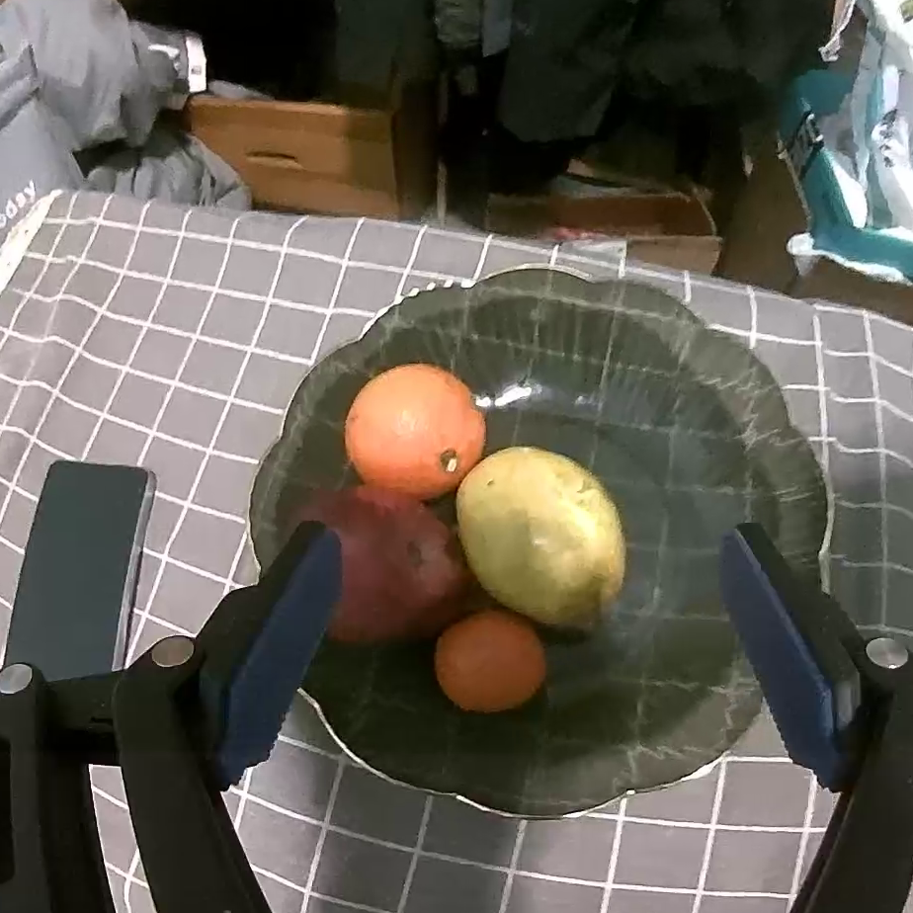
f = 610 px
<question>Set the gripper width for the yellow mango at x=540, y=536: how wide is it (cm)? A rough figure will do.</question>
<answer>8</answer>
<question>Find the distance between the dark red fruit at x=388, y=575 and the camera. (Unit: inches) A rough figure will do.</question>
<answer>8</answer>
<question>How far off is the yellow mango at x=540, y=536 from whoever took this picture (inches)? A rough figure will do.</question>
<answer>9</answer>
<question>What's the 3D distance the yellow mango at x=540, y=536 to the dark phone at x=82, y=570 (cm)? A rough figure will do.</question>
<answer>24</answer>
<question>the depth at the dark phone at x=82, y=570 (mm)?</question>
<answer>236</answer>
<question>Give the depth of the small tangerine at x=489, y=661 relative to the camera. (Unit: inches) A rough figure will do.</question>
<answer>8</answer>
